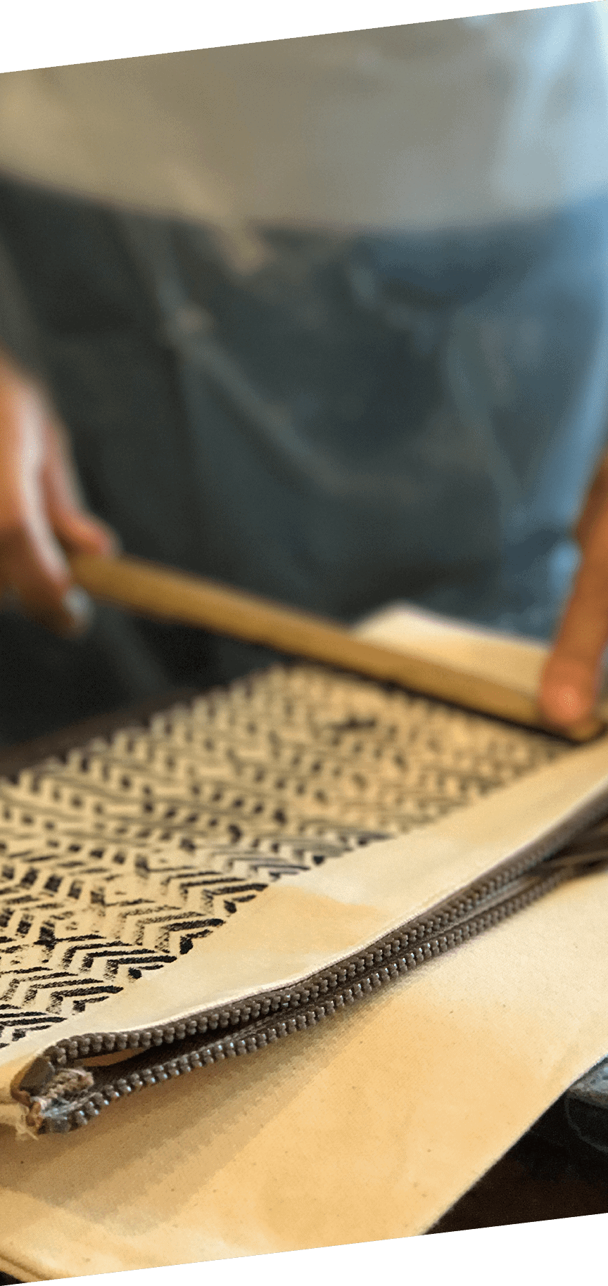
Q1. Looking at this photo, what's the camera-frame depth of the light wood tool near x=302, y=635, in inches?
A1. 36.1 in.

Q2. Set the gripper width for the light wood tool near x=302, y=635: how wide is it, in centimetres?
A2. 2.1 cm.

